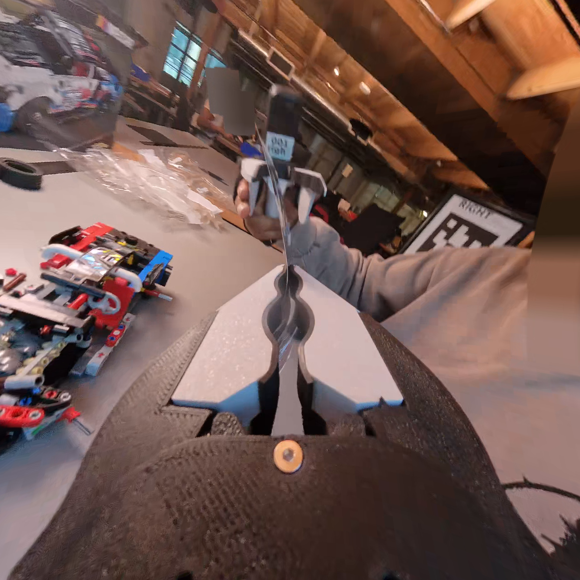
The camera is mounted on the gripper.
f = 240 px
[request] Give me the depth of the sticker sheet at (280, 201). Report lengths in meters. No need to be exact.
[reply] Around 0.16 meters.
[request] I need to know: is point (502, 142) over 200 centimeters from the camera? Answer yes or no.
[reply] Yes.
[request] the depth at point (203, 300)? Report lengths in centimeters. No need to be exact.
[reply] Around 37 centimeters.
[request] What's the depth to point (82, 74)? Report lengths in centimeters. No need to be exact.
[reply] Around 44 centimeters.
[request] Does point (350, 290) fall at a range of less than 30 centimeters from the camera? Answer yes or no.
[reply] No.
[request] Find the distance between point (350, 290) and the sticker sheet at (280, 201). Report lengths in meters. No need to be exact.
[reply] Around 0.35 meters.
